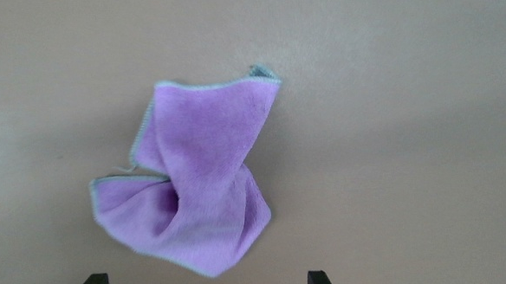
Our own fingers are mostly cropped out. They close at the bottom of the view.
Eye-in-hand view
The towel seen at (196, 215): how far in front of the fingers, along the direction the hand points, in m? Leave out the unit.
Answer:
0.151
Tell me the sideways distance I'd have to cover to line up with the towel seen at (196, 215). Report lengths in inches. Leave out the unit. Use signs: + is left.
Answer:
0.8
